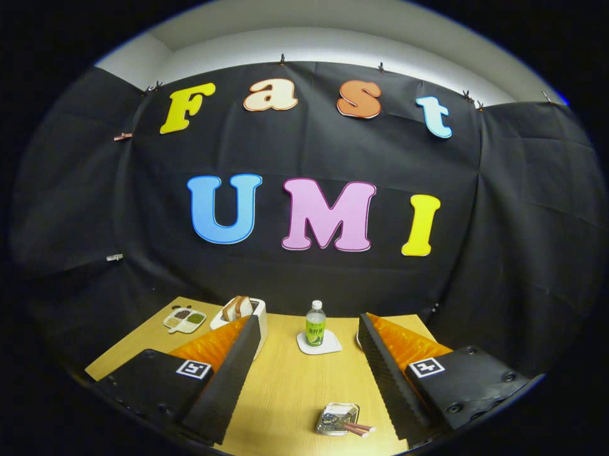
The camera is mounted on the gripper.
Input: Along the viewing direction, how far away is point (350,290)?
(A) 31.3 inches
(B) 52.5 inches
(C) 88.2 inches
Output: A
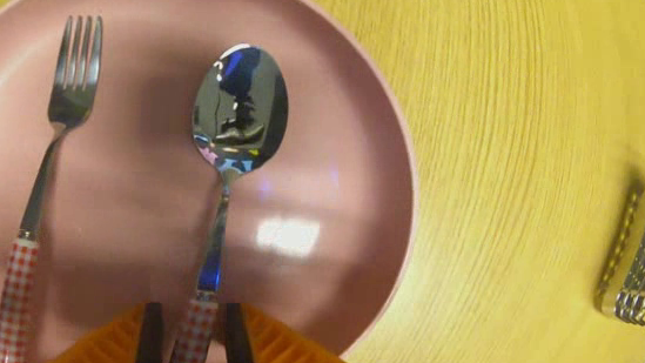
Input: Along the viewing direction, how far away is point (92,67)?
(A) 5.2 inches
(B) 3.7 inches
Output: A
